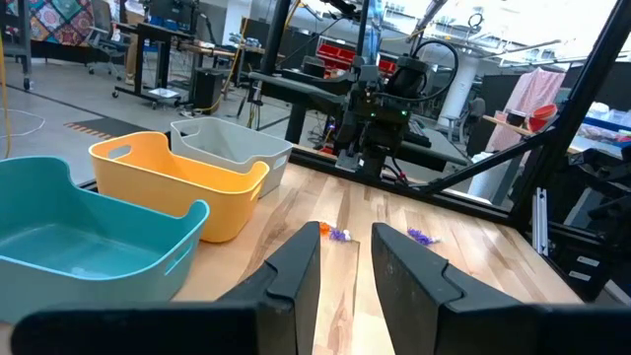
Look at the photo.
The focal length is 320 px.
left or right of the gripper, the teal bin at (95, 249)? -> Left
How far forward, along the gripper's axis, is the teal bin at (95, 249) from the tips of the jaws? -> 18.8 cm
